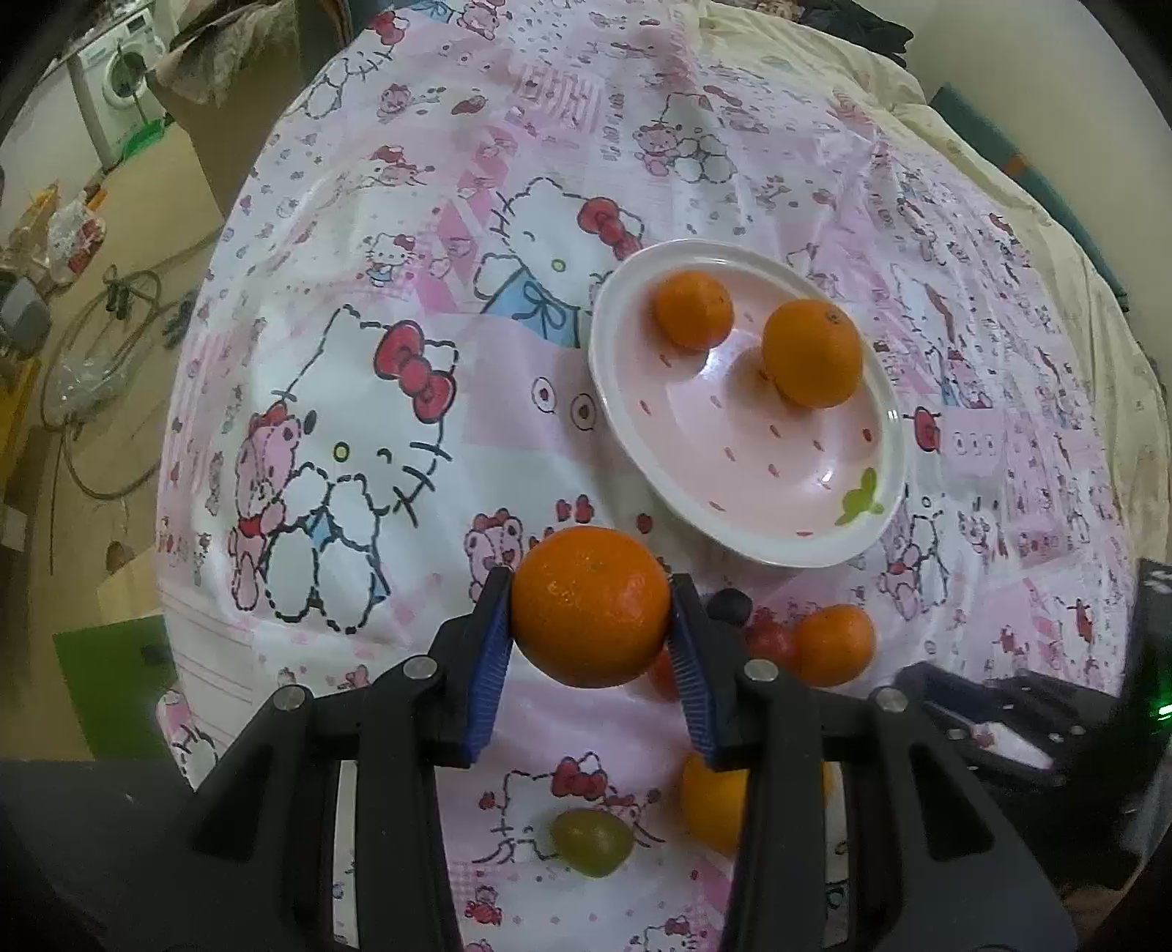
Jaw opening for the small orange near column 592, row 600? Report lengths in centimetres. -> Maybe 3.8 centimetres.
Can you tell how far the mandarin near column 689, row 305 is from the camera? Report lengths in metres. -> 0.215 metres from the camera.
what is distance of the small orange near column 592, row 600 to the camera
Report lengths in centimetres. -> The camera is 10.0 centimetres from the small orange near column 592, row 600.
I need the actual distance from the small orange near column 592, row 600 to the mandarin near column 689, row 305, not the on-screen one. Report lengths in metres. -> Best guess: 0.169 metres.
